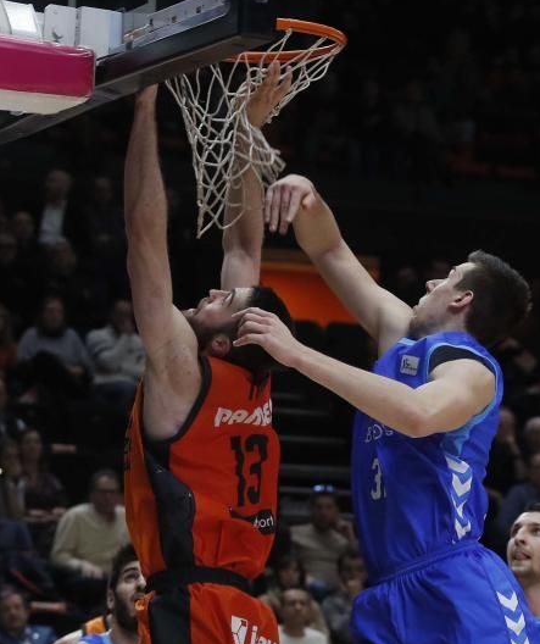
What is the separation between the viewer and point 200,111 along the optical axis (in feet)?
20.1

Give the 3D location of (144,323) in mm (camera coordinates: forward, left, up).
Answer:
(5502, 391, -6)

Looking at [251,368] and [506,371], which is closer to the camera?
[251,368]

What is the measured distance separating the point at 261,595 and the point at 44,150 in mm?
5937

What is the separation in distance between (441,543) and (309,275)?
13566mm

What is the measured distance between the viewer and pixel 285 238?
683 inches

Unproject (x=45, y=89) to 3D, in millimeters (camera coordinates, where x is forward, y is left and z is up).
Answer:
(5056, 642, 665)

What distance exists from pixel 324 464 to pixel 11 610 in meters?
4.95

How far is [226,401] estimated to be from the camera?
5.67 meters

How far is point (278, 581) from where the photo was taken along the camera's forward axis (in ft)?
37.0

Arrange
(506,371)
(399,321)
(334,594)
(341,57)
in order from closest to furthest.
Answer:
(399,321), (334,594), (506,371), (341,57)

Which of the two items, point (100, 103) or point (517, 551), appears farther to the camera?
point (517, 551)

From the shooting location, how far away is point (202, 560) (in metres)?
5.61

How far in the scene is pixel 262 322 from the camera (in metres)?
5.25

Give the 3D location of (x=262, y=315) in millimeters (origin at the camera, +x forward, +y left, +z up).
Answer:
(5286, 22, 20)

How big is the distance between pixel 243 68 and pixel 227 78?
26cm

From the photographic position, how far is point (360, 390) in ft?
17.2

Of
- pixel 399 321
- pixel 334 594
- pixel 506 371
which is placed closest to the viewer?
pixel 399 321

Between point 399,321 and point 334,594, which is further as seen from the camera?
point 334,594

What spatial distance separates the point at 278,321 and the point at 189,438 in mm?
557

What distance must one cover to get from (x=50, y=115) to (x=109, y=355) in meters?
7.91

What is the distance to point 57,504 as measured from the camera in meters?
11.8

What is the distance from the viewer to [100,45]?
524cm
